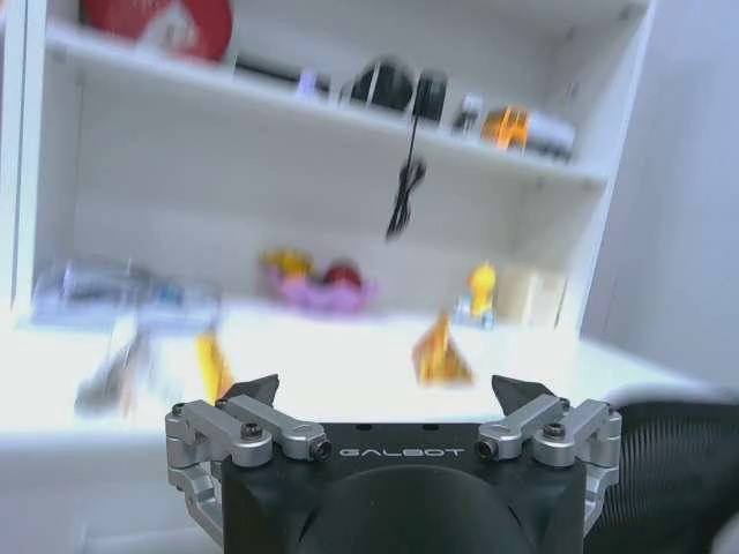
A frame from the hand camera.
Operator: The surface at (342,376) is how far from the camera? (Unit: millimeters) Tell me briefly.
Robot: Around 539 mm.
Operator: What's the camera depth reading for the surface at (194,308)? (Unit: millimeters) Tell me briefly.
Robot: The surface at (194,308) sits about 660 mm away.
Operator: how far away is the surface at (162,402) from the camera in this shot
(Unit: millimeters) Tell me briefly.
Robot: It's roughly 392 mm from the lens.
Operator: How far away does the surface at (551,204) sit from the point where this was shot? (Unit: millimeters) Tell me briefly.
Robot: The depth is 1043 mm.
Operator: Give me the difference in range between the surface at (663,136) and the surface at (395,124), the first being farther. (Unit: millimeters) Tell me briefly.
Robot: By about 537 mm.
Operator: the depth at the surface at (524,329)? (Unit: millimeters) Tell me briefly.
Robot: Its depth is about 960 mm.
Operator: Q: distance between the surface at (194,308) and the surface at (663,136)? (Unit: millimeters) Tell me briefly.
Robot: I'd say 1309 mm.
